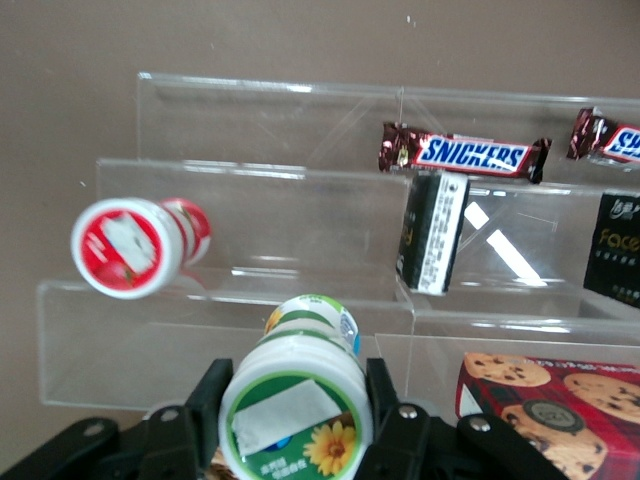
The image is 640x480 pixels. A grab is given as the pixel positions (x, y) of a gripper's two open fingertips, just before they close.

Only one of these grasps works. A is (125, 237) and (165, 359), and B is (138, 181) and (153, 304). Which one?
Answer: B

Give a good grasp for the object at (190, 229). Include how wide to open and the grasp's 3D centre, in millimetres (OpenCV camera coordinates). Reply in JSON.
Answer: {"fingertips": [[127, 181], [166, 308]], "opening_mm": 81, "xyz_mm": [-109, 4, 236]}

